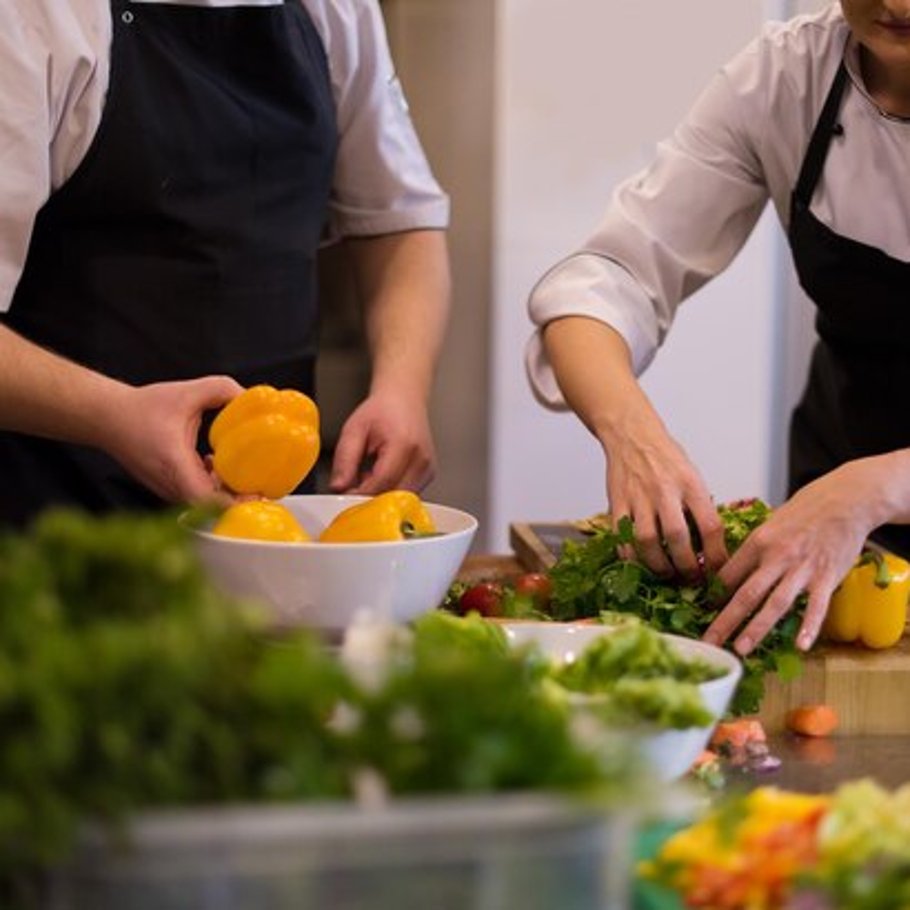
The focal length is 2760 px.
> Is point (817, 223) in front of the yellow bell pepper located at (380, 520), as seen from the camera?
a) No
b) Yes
a) No
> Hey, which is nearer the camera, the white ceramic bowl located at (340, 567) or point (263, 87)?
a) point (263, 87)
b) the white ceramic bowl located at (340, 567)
b) the white ceramic bowl located at (340, 567)
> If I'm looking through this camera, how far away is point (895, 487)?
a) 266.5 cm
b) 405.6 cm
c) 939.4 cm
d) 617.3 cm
a) 266.5 cm
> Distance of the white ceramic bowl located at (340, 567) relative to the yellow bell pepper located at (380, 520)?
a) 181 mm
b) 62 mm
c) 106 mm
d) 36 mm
c) 106 mm
